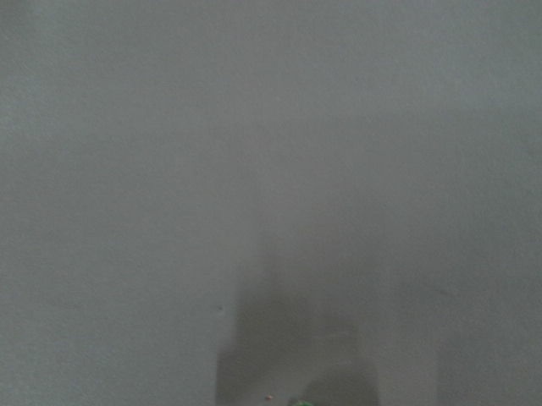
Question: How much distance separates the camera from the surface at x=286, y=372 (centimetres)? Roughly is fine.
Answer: I'd estimate 16 centimetres.

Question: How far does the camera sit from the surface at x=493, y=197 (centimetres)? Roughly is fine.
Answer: I'd estimate 17 centimetres.

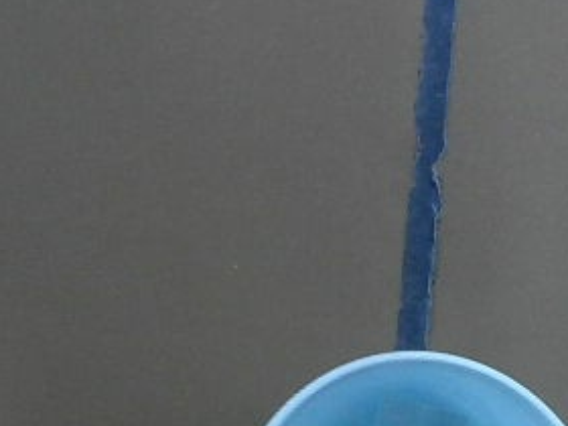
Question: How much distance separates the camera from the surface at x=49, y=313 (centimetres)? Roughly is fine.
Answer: I'd estimate 29 centimetres.

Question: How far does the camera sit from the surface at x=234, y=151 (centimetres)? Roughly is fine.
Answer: I'd estimate 29 centimetres.

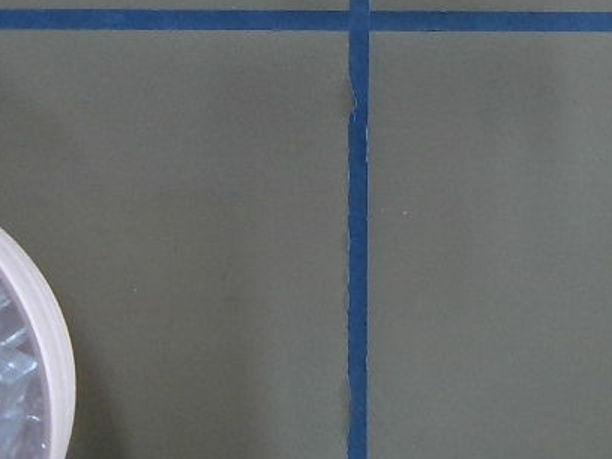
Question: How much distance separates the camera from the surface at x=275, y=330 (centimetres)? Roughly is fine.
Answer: I'd estimate 35 centimetres.

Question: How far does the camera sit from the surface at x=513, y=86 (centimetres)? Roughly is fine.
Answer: I'd estimate 34 centimetres.

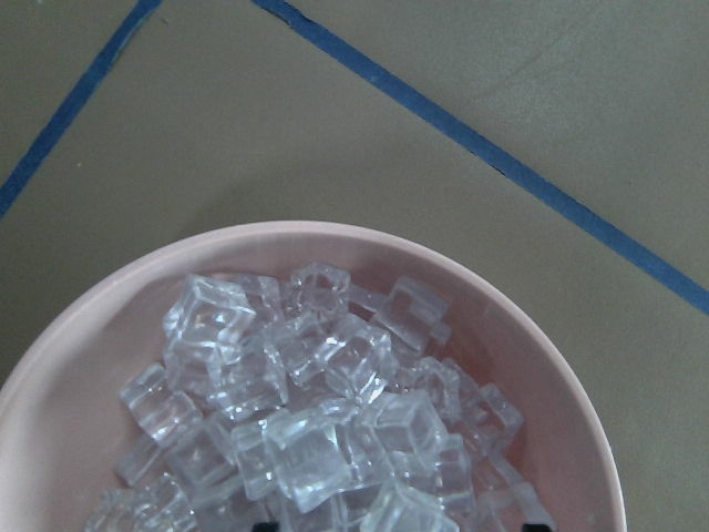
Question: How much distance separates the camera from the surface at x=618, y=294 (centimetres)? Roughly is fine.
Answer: I'd estimate 26 centimetres.

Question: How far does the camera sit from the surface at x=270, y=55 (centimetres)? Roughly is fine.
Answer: I'd estimate 26 centimetres.

